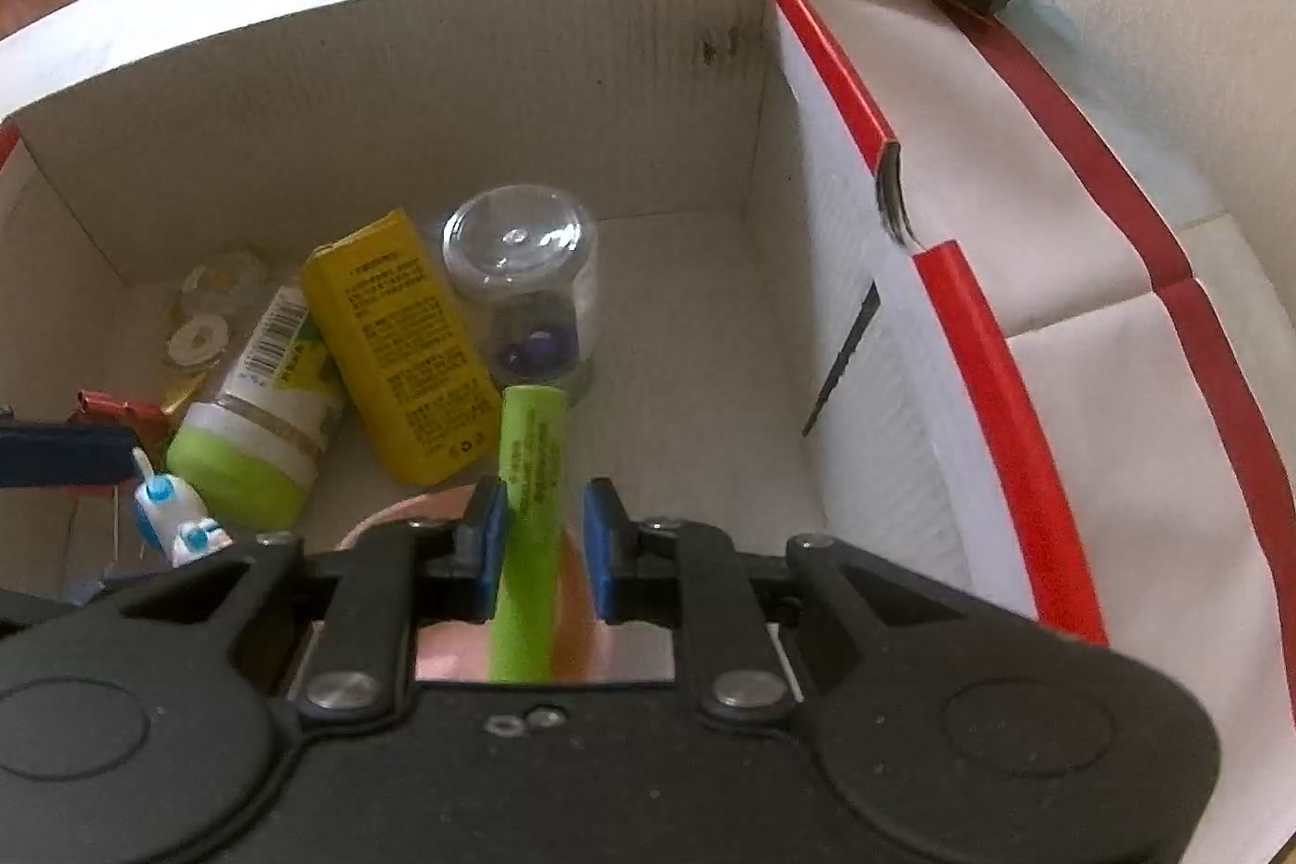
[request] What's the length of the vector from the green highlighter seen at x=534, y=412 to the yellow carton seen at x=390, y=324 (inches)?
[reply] 2.1 inches.
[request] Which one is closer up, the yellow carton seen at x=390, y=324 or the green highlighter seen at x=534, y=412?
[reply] The green highlighter.
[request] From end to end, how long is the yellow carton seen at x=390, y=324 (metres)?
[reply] 0.071 metres.
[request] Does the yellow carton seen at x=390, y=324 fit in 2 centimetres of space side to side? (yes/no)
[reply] No.
